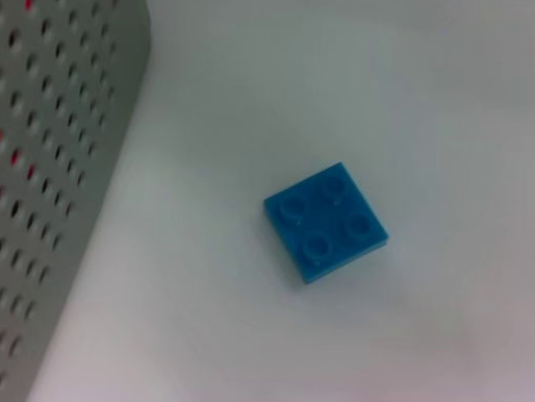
the flat blue block @ (x=327, y=222) real width = 32 mm.
